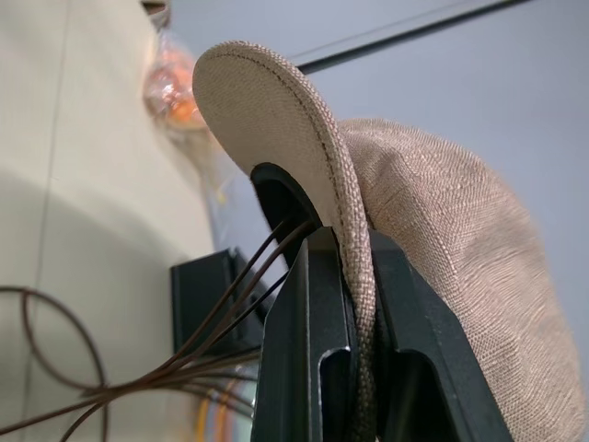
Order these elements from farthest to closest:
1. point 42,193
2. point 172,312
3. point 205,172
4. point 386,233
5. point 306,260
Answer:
point 205,172, point 172,312, point 42,193, point 386,233, point 306,260

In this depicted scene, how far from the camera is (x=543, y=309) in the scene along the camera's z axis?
0.118 meters

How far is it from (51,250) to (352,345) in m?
0.292

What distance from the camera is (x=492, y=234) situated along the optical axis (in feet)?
0.374

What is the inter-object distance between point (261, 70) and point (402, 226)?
5.7 cm

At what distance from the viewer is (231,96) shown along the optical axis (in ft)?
0.410

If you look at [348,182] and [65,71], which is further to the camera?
[65,71]

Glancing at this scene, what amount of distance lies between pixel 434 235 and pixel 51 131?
13.66 inches

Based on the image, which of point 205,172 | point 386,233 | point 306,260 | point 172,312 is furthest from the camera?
point 205,172

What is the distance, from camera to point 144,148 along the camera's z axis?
18.47 inches

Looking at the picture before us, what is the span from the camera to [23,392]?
219 millimetres

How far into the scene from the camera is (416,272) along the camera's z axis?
0.069 meters

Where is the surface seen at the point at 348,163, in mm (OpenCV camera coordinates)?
(13, -12, 79)

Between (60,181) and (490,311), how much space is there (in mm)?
337

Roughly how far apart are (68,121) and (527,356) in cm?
39.7

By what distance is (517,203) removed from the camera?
0.137 meters

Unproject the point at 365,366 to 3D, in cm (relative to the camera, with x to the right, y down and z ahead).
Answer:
(1.3, 2.5, 6.3)

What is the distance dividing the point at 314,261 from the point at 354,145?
0.216 ft

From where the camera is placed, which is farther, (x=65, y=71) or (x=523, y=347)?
(x=65, y=71)

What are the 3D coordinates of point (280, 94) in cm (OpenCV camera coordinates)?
(-0.2, -3.4, 9.9)

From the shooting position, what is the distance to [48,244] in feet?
0.911

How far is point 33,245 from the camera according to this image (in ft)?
0.871

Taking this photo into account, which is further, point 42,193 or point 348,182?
point 42,193
